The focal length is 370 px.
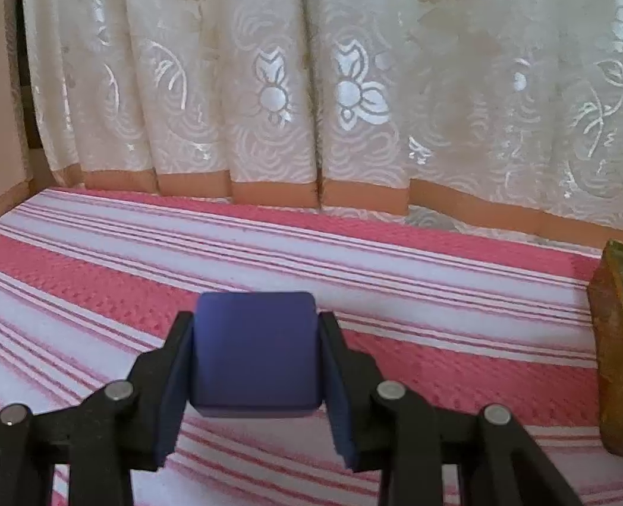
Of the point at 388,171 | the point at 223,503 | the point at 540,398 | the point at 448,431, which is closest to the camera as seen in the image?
the point at 448,431

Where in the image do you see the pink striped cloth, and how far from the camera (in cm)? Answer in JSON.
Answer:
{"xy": [28, 300], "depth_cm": 22.9}

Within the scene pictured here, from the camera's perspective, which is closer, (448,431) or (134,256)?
(448,431)

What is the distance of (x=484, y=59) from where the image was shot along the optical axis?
27.1 centimetres

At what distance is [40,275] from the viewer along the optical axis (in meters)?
0.259

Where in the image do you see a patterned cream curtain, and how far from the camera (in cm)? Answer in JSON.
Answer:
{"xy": [326, 32], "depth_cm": 26.5}

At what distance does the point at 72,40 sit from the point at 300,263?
360 mm

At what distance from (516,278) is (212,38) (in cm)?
36.7

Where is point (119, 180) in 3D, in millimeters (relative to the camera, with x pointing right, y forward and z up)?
(-242, 407, 91)

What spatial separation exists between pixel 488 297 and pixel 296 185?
217 mm

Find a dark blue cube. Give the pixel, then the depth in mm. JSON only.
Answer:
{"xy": [255, 353], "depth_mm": 101}

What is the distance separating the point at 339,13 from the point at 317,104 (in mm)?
89

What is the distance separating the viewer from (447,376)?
207 millimetres

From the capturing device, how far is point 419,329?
0.243 m

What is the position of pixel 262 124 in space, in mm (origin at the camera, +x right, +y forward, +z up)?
(-45, 334, 124)

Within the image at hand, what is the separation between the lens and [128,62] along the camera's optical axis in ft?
1.034

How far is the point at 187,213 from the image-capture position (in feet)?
1.213

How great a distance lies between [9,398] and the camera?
152mm

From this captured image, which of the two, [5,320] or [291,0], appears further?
[291,0]

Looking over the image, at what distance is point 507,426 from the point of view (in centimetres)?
6.6
